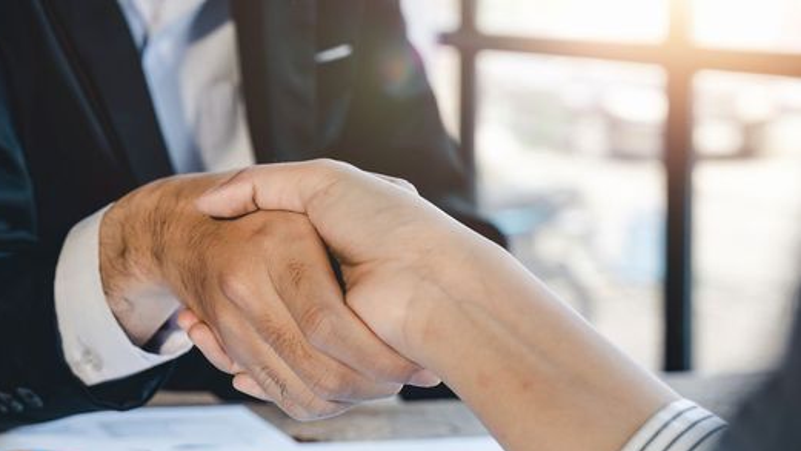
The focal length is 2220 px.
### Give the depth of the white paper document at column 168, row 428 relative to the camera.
It's 1.27 metres away.

